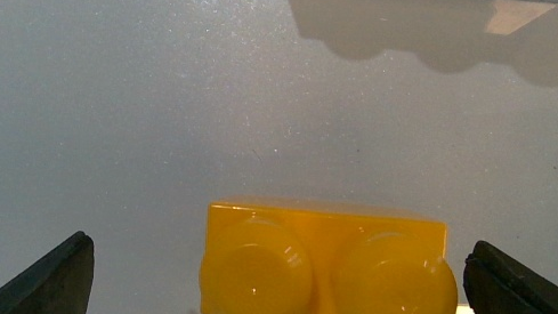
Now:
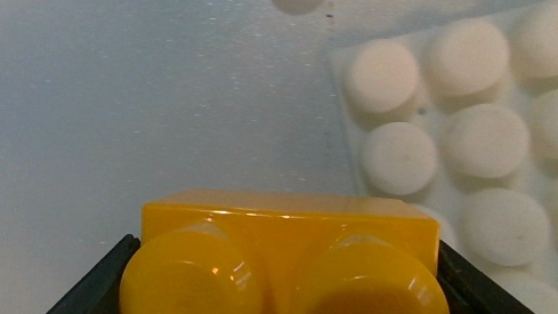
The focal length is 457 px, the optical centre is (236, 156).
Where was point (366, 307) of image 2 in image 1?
moved
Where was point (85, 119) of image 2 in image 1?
hidden
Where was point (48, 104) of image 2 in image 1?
hidden
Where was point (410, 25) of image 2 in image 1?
out of view
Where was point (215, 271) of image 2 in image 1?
moved
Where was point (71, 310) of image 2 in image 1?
on the gripper
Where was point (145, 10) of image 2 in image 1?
[340, 98]
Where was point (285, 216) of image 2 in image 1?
moved
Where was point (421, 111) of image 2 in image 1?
out of view
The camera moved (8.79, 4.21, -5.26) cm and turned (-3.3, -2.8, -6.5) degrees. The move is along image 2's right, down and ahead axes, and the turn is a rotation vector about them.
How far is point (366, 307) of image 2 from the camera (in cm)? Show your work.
Match in image 1: it moved, so can't triangulate
Depth by eye ≈ 7.3 cm
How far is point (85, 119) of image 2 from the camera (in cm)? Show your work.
Match in image 1: hidden, so can't triangulate
Depth by eye ≈ 21.1 cm
